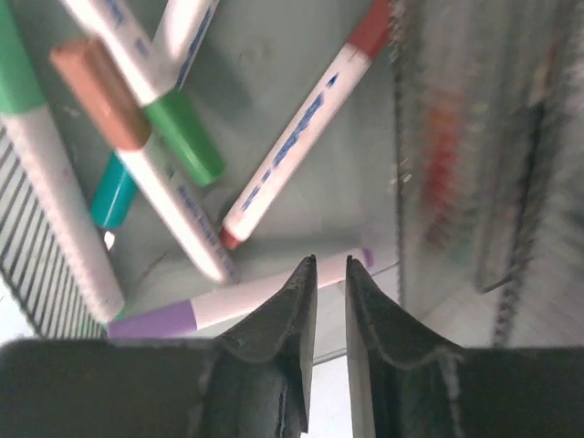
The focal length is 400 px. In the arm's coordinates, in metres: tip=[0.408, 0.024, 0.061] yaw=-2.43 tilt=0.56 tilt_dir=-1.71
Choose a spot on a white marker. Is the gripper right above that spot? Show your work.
White marker: at (367, 40)
Where the gripper would land: (289, 210)
Gap right in the picture ≈ 0.029 m
Gap up in the picture ≈ 0.074 m
Picture right, in the arm's axes = (cos(yaw), sin(yaw)) = (cos(-2.43), sin(-2.43)) = (-0.757, -0.653)
Picture up, in the arm's axes = (-sin(yaw), cos(yaw)) = (0.653, -0.757)
Move = gap right × picture right + gap up × picture up = 0.029 × (-0.757, -0.653) + 0.074 × (0.653, -0.757) = (0.026, -0.075) m
New position = tip + move = (0.408, 0.024) + (0.026, -0.075) = (0.434, -0.051) m
Distance to move = √(0.026² + (-0.075)²) = 0.079 m
Lined up (within 0.02 m)? 0.079 ≥ 0.02, so no
